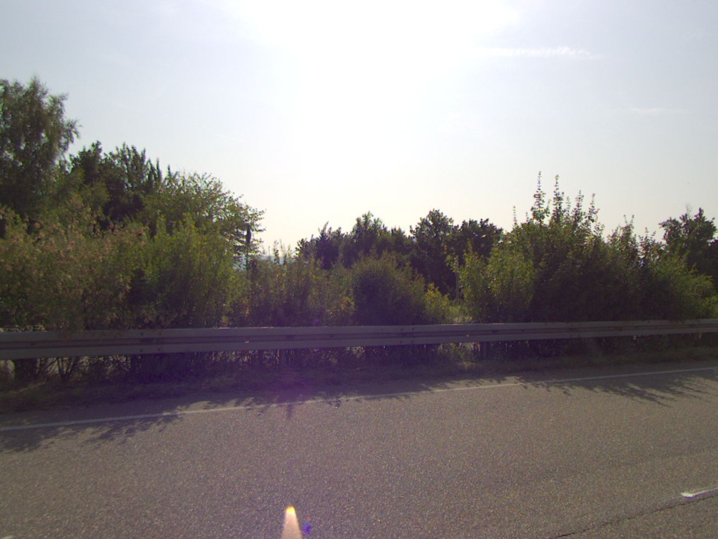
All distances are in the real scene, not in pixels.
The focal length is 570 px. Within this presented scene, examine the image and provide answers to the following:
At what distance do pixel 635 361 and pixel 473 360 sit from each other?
3289mm

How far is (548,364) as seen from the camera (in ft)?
33.2

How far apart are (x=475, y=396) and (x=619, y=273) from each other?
6.37m

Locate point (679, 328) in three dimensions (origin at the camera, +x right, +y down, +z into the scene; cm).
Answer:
(717, 129, 1339)

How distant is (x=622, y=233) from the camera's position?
1308 centimetres

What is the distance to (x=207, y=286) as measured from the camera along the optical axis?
8329mm

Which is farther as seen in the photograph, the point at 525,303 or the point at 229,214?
the point at 229,214

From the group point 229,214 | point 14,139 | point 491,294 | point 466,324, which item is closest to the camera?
point 466,324

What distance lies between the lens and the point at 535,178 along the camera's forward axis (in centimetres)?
1228

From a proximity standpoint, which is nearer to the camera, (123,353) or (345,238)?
(123,353)

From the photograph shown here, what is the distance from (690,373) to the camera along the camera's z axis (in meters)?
10.0

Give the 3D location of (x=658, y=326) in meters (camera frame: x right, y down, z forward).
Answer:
(6.44, 1.20, 12.84)

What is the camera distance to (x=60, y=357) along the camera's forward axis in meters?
6.94

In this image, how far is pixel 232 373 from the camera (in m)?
7.82

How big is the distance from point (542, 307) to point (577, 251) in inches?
65.8

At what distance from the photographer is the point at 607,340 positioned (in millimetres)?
12227

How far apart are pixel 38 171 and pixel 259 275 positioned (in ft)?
76.5

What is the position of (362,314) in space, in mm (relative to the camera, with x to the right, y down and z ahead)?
(41, 684, 9053)

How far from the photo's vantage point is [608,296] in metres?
11.5

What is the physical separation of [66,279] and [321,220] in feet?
201

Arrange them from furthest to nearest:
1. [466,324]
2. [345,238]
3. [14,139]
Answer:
[345,238] > [14,139] > [466,324]

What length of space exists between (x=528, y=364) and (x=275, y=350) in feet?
14.0
